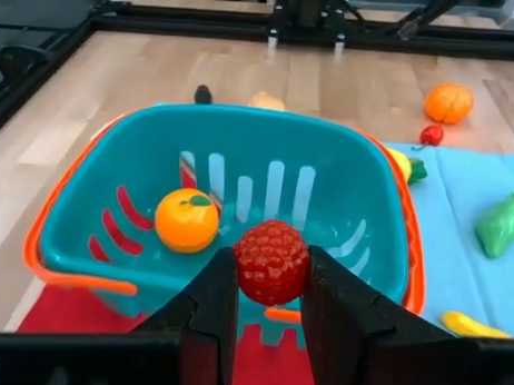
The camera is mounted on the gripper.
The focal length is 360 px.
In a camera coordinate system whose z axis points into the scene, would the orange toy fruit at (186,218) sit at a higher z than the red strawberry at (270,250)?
Yes
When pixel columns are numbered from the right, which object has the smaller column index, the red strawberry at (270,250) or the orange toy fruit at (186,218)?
The red strawberry
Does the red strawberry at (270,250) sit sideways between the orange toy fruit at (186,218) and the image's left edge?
No
